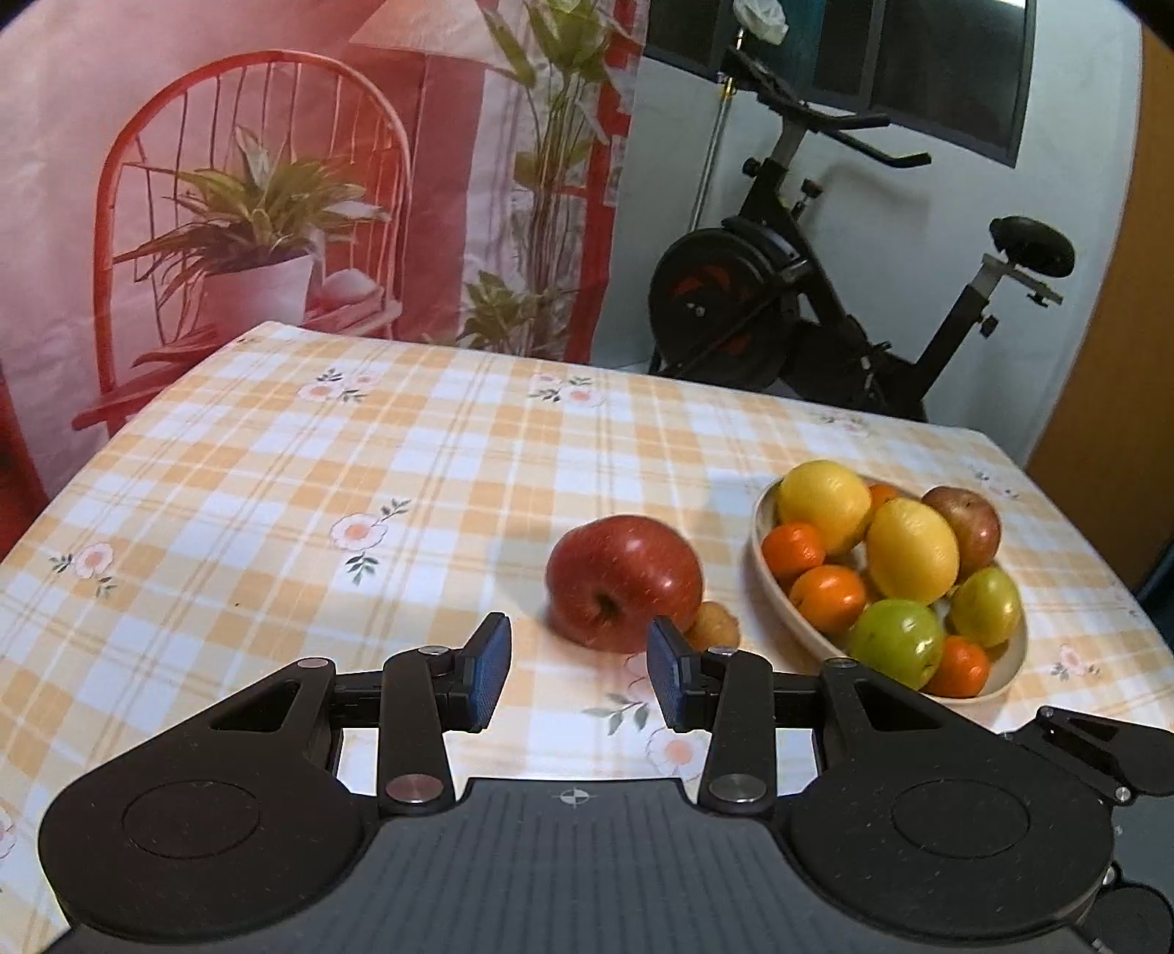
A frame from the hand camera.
Does the part of the white bowl @ (813, 641) fall inside the left half of the frame?
Answer: no
If someone at the camera is told to take the leftmost of the two, which do they pick, the red apple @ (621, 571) or the large yellow citrus fruit @ (825, 494)?
Answer: the red apple
If a tool must reach the red apple from the side facing the large yellow citrus fruit @ (825, 494), is that left or right, from the camera's view?
Answer: right
In photo terms, if a rope tied to the white bowl @ (813, 641) is pulled leftwards, does the white bowl @ (813, 641) move toward the centre or away from the centre?
Answer: toward the centre
